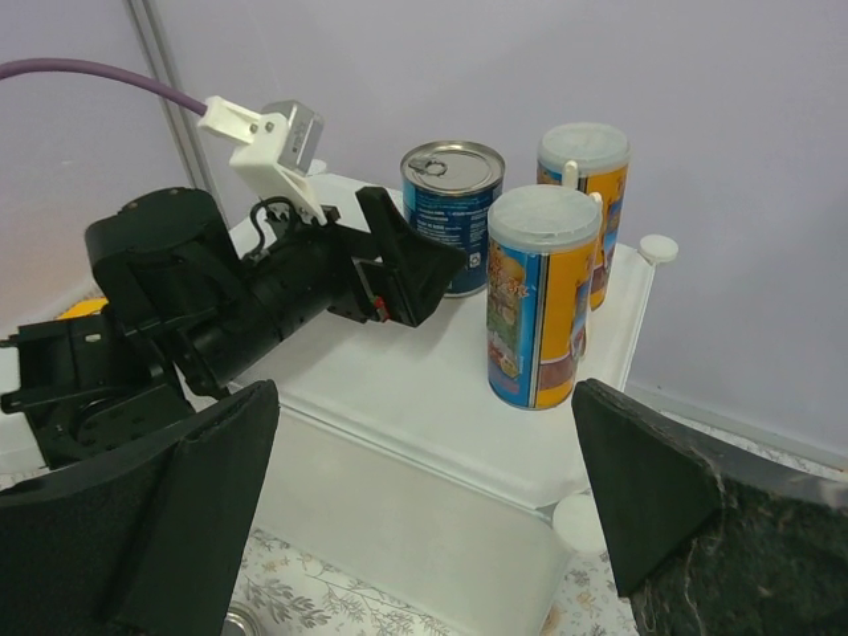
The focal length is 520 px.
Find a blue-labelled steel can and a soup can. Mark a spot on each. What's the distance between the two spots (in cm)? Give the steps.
Blue-labelled steel can: at (452, 178), depth ≈ 41.4 cm
Soup can: at (543, 225), depth ≈ 29.2 cm
Difference in the image plane ≈ 7.6 cm
Depth difference = 41.4 − 29.2 = 12.2 cm
Total distance = √(difference in the image plane² + depth difference²) = √(7.6² + 12.2²) = 14.4 cm
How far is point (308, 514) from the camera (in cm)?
50.1
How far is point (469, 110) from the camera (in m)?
0.621
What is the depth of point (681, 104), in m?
0.514
